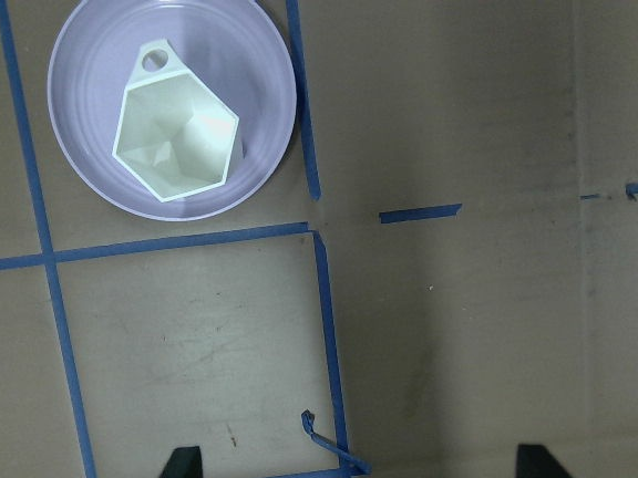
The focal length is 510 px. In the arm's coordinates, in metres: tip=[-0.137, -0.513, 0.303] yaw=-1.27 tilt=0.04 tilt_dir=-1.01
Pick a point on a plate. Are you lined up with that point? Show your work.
Plate: at (226, 39)
Where the gripper would land: (326, 299)
Offset right in the image ≈ -0.076 m
Offset up in the image ≈ 0.215 m
Image right, in the arm's axes = (cos(yaw), sin(yaw)) = (cos(-1.27), sin(-1.27)) = (0.296, -0.955)
Image up, in the arm's axes = (-sin(yaw), cos(yaw)) = (0.955, 0.296)
Move = offset right × image right + offset up × image up = -0.076 × (0.296, -0.955) + 0.215 × (0.955, 0.296) = (0.183, 0.136) m
Goal = tip + move = (-0.137, -0.513) + (0.183, 0.136) = (0.046, -0.377) m
Distance to move = √(0.183² + 0.136²) = 0.228 m
Lined up (within 0.02 m)? 0.228 ≥ 0.02, so no
